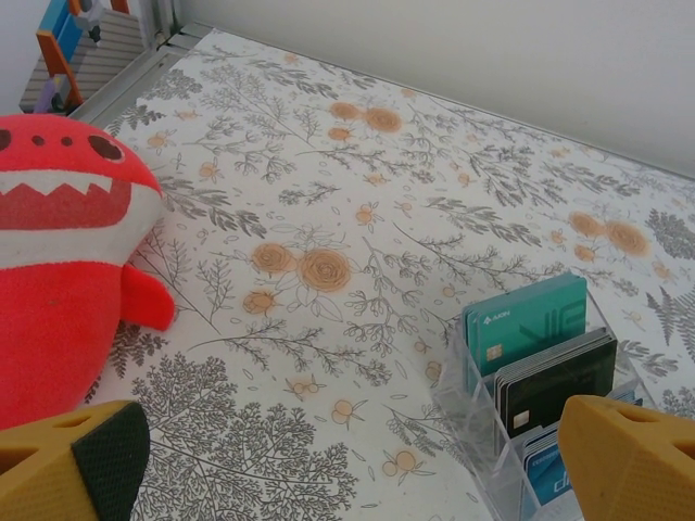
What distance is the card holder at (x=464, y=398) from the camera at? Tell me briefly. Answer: Its depth is about 24.9 cm.
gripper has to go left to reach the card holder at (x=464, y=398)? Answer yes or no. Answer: no
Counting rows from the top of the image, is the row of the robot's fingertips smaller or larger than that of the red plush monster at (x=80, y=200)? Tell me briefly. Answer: The row number is larger for the robot's fingertips.
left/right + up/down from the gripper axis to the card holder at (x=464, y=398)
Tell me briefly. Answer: The gripper should go 6.8 cm right and 10.8 cm down.
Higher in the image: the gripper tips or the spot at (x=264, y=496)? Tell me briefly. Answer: In the image, the gripper tips appear higher than the spot at (x=264, y=496).
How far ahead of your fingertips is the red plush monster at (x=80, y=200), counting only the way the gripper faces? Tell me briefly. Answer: The red plush monster at (x=80, y=200) is 15.2 cm ahead.
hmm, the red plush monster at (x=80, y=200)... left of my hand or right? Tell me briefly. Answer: That's left.
